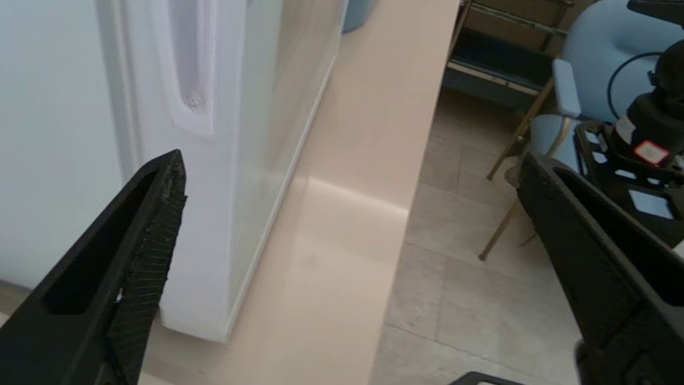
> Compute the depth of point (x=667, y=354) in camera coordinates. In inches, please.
Seen from the camera, point (x=667, y=354) lies at a depth of 3.1 inches.
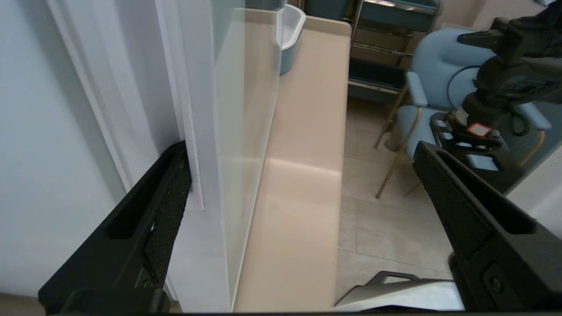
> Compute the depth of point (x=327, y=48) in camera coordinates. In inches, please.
Seen from the camera, point (x=327, y=48) lies at a depth of 29.8 inches.
